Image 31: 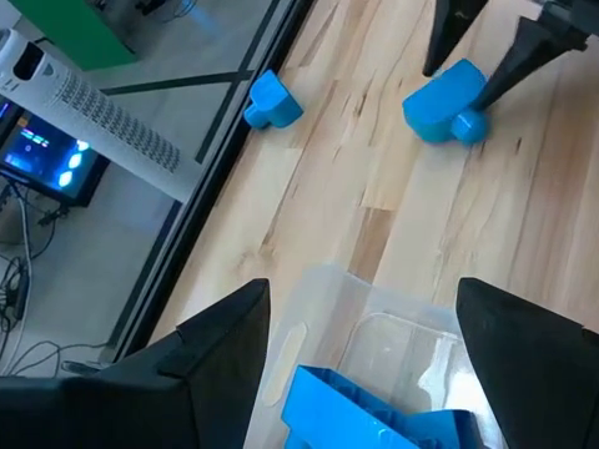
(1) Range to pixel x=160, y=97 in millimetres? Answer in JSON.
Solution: {"value_mm": 2567}
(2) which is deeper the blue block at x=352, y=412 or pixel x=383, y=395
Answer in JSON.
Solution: {"value": "pixel x=383, y=395"}
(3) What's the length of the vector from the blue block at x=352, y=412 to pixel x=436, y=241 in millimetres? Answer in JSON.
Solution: {"value_mm": 148}
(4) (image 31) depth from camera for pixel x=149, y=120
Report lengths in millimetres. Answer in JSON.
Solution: {"value_mm": 2515}
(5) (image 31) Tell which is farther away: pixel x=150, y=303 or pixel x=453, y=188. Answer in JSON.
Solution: {"value": "pixel x=150, y=303"}
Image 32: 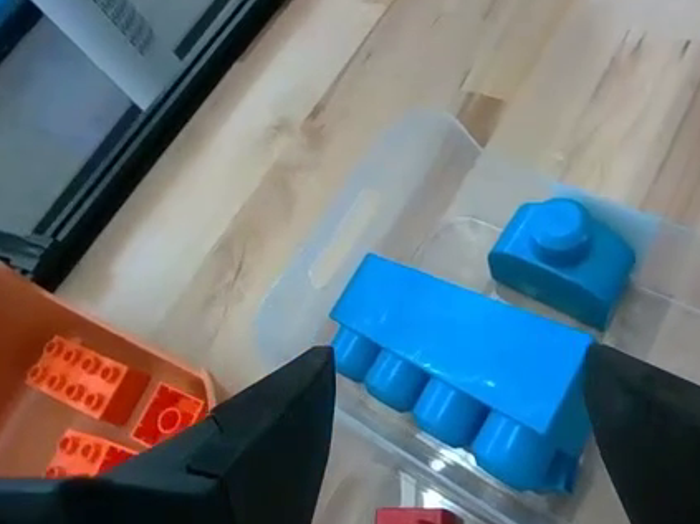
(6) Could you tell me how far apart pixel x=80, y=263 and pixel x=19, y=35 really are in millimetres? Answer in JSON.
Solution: {"value_mm": 2462}
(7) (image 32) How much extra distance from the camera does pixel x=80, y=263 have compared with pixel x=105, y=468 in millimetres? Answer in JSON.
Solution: {"value_mm": 105}
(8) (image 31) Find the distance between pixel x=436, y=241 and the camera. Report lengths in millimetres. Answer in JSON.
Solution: {"value_mm": 310}
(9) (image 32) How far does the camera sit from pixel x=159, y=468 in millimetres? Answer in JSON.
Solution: {"value_mm": 62}
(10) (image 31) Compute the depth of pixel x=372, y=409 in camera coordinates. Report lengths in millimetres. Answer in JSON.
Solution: {"value_mm": 239}
